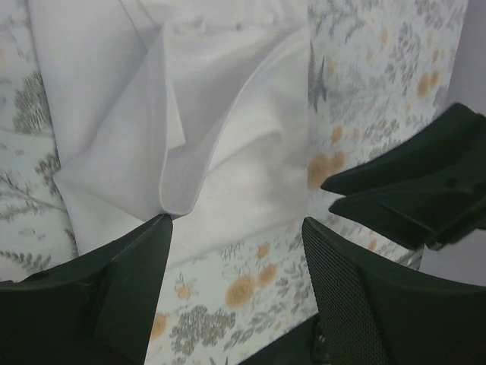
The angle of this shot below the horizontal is 48 deg.
